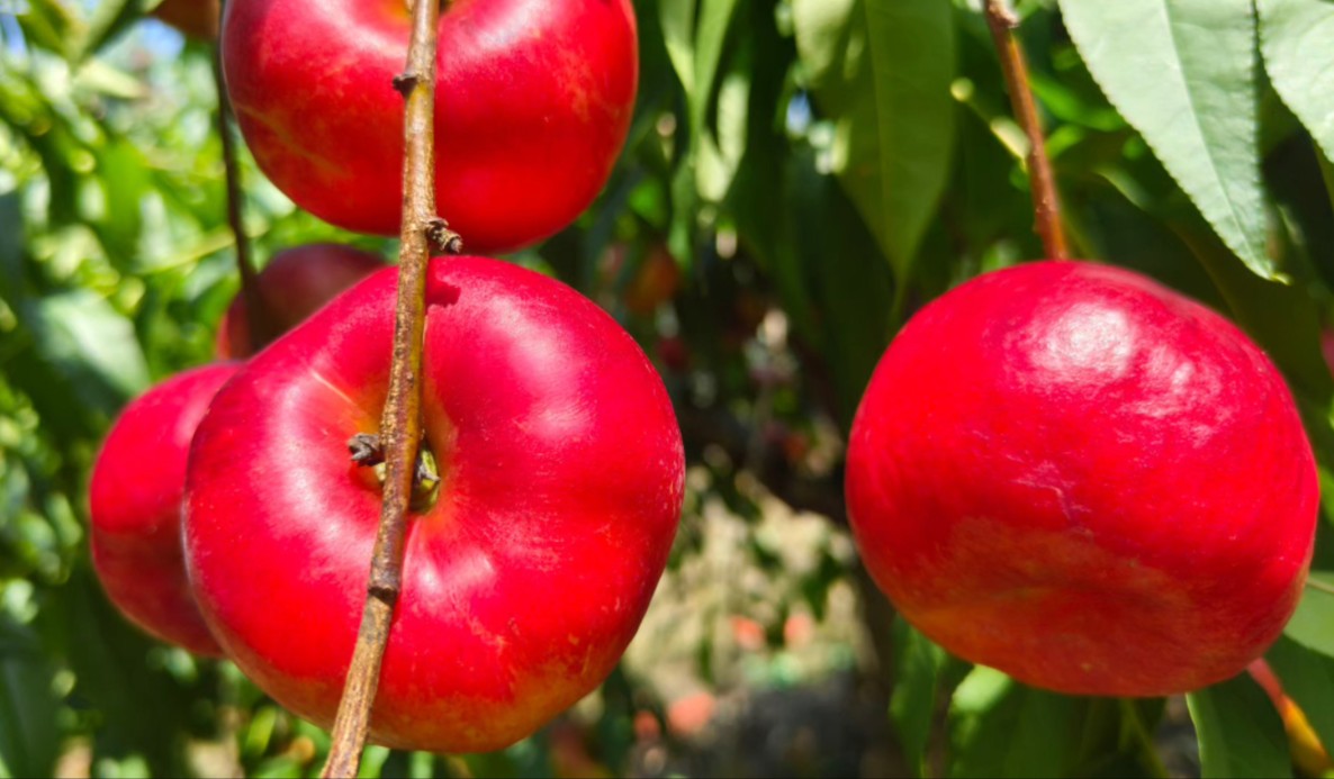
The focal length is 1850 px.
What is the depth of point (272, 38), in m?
0.265
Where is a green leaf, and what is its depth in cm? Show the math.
Location: (88, 345)
Endpoints: (42, 298), (135, 393)
Apparent size = √((135 - 42)² + (393 - 298)²) = 133 px
Real size ≈ 2.7 cm
Distance = focal length · real size / apparent size = 1850 · 2.7 / 133 = 37.6 cm
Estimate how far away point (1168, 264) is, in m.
0.324
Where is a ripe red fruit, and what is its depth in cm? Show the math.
Location: (486, 530)
Endpoints: (206, 614), (669, 406)
Apparent size = √((669 - 206)² + (614 - 406)²) = 508 px
Real size ≈ 6.6 cm
Distance = focal length · real size / apparent size = 1850 · 6.6 / 508 = 24.0 cm
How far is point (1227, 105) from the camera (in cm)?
25.1
